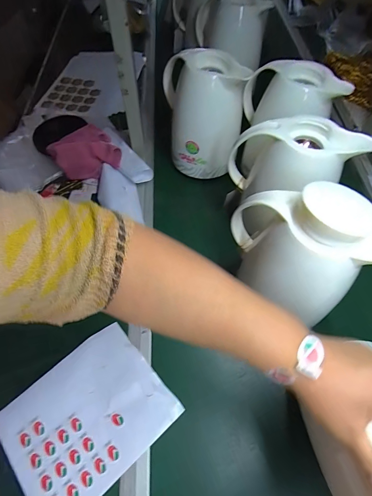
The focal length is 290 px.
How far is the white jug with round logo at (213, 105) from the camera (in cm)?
62.3
